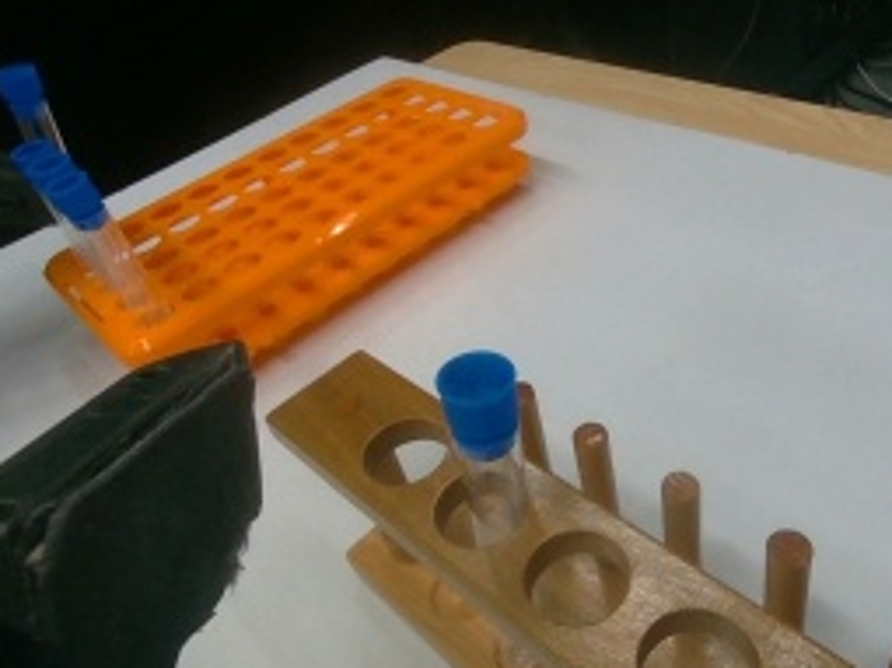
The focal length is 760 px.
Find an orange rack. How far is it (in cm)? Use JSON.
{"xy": [264, 246], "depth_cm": 36.6}
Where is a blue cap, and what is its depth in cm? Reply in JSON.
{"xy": [473, 379], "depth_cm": 15.5}
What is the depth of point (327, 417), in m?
0.211
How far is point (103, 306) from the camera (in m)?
0.347
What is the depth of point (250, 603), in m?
0.269
